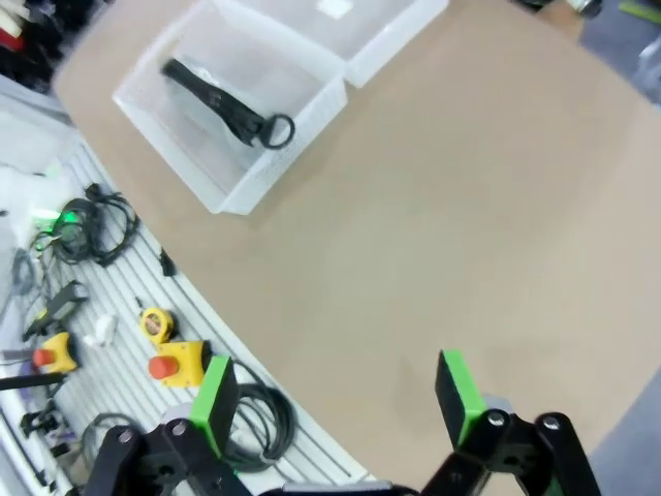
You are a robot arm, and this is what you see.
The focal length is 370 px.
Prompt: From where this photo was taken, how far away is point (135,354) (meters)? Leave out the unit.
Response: 0.649

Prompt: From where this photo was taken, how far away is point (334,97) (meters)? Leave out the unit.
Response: 0.400

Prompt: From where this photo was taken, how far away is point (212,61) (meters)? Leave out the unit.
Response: 0.509

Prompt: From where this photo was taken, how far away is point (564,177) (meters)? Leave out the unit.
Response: 0.371

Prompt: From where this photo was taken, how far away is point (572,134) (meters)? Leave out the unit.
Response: 0.371

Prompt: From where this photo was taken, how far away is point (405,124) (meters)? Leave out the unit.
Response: 0.425

